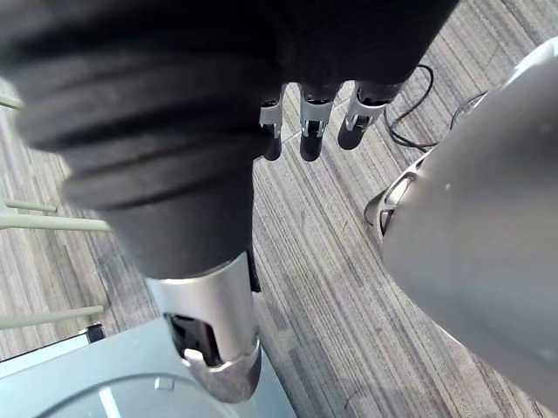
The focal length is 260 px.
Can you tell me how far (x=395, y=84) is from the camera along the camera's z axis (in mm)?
94

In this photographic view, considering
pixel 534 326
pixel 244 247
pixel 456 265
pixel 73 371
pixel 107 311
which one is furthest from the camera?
pixel 107 311

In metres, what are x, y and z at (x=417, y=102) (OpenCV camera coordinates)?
(0.312, -0.250, 0.567)

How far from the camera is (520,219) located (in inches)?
3.62

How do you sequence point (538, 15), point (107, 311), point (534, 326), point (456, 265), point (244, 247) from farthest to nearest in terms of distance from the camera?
point (107, 311), point (538, 15), point (456, 265), point (534, 326), point (244, 247)

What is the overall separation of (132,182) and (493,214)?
126 millimetres

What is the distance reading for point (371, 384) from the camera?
57.7 cm

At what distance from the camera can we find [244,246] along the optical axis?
67mm

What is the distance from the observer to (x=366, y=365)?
0.581 meters

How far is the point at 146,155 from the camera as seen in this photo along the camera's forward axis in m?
0.049

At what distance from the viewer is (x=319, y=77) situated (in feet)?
0.244

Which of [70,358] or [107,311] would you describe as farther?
[107,311]

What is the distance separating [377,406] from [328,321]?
0.200 metres

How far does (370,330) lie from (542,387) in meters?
0.514

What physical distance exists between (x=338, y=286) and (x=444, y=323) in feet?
1.545

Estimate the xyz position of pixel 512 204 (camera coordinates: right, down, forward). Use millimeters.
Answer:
(89, -5, 97)

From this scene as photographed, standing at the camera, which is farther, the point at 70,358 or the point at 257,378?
the point at 70,358

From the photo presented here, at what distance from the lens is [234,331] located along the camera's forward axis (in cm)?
6.8

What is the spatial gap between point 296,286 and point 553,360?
1.867ft

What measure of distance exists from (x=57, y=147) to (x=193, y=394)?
494mm

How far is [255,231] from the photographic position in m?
0.688

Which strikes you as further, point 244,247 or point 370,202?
point 370,202

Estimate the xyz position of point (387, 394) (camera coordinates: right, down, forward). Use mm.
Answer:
(248, 379, 565)
